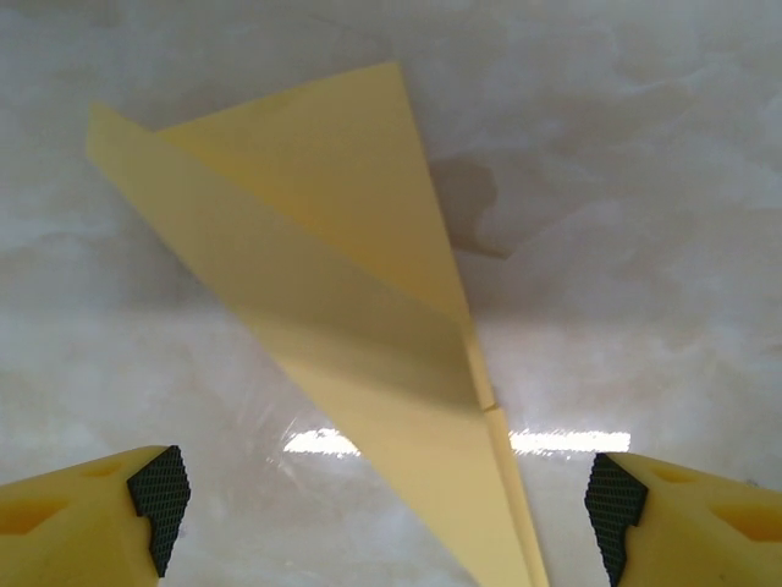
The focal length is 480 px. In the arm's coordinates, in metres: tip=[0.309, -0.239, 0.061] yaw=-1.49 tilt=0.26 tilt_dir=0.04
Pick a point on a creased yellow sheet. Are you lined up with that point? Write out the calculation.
Creased yellow sheet: pixel (291, 198)
Spot straight below the gripper: (385, 385)
Error right in the image ~ -0.026 m
Error up in the image ~ 0.052 m
Image right, in the arm's axes = (cos(yaw), sin(yaw)) = (cos(-1.49), sin(-1.49)) = (0.081, -0.997)
Image up, in the arm's axes = (-sin(yaw), cos(yaw)) = (0.997, 0.081)
Move = error right * image right + error up * image up = -0.026 * (0.081, -0.997) + 0.052 * (0.997, 0.081) = (0.050, 0.030) m
New position = tip + move = (0.309, -0.239) + (0.050, 0.030) = (0.359, -0.209) m
Distance to move = sqrt(0.050**2 + 0.030**2) = 0.058 m
Lined up (within 0.02 m)? 0.058 >= 0.02, so no
